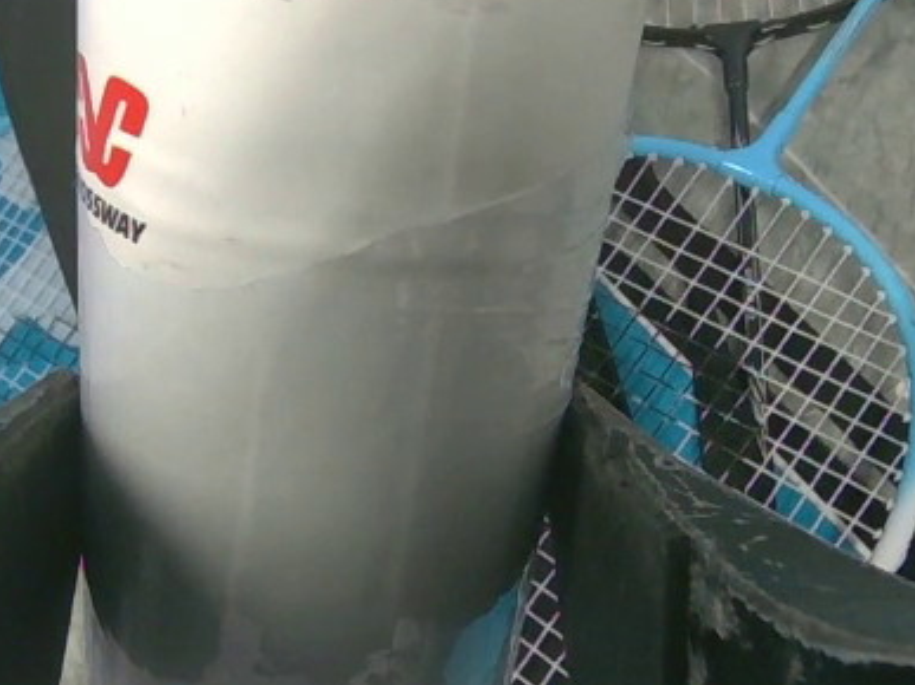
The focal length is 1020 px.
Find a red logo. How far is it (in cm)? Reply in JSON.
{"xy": [124, 102], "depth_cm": 10.0}
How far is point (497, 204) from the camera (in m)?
0.098
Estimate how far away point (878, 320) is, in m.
0.351
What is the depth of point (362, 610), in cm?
11.2
